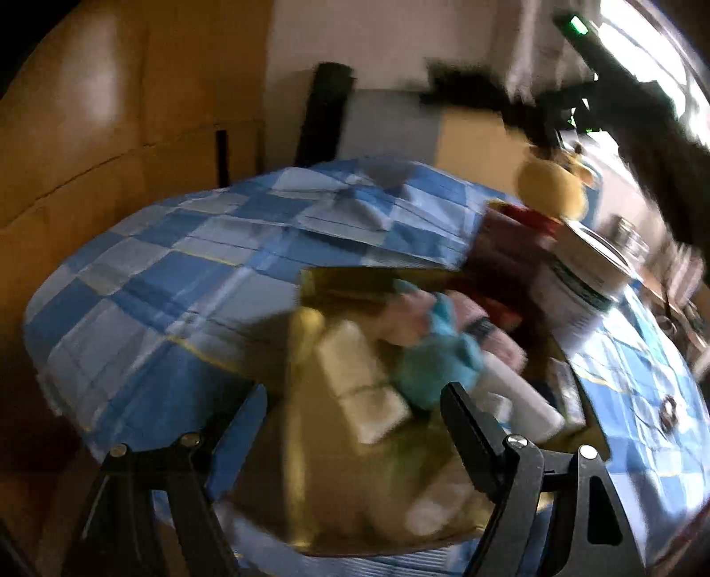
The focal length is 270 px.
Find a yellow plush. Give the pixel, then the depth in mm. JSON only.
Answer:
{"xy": [550, 187], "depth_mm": 249}

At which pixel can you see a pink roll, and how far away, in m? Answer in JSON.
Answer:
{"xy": [488, 329], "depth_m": 0.255}

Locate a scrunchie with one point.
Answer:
(668,413)

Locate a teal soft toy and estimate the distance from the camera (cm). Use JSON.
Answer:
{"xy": [439, 360], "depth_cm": 20.0}

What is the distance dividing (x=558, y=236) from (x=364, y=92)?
3.120 ft

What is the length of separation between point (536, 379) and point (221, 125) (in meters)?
1.260

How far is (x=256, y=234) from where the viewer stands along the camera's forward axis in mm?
444

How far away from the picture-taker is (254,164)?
1.158m

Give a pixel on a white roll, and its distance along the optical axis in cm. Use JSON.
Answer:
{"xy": [524, 400], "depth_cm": 18.2}

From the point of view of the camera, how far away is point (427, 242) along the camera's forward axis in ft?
1.544

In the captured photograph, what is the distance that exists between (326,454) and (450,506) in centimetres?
10.5

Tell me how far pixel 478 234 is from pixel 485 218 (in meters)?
0.024

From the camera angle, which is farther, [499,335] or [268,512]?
[499,335]

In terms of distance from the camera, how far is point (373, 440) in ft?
0.650

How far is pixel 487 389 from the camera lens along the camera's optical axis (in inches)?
7.80

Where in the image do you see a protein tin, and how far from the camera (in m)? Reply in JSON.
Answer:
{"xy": [577, 293], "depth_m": 0.229}

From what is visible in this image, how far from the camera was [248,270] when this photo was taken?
36.7 cm

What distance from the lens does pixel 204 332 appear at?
0.275 meters

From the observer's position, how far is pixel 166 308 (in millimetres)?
295

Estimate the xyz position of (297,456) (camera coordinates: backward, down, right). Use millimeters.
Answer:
(-189, 114, -42)

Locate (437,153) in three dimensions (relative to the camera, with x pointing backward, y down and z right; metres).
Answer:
(-0.832, -0.564, 0.309)

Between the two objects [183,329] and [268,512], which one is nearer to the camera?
[268,512]

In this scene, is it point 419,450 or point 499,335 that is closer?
point 419,450
